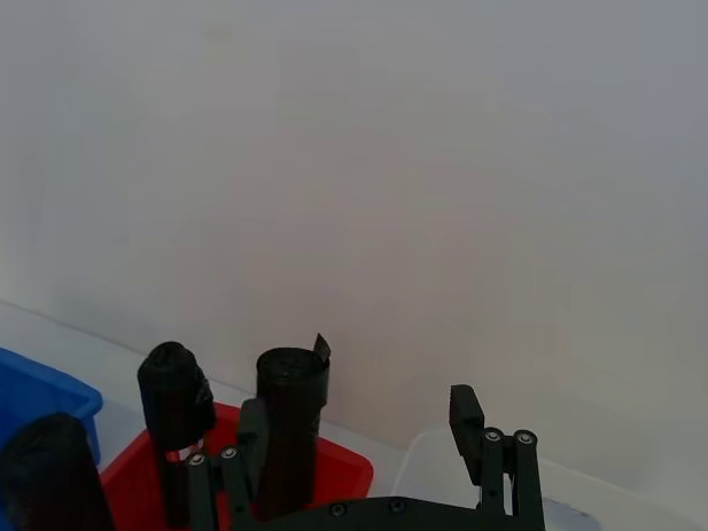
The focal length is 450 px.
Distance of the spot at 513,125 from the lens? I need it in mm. The camera sees the spot at 513,125 at a depth of 296mm.
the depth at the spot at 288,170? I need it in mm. The spot at 288,170 has a depth from the camera of 368mm.
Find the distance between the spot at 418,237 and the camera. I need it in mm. The estimated depth of the spot at 418,237 from the camera is 354mm.
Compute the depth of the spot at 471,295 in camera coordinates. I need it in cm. The spot at 471,295 has a depth from the camera of 35.9cm.
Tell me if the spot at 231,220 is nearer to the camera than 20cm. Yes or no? no
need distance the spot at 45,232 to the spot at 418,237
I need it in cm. The distance from the spot at 45,232 to the spot at 418,237 is 42.6cm.
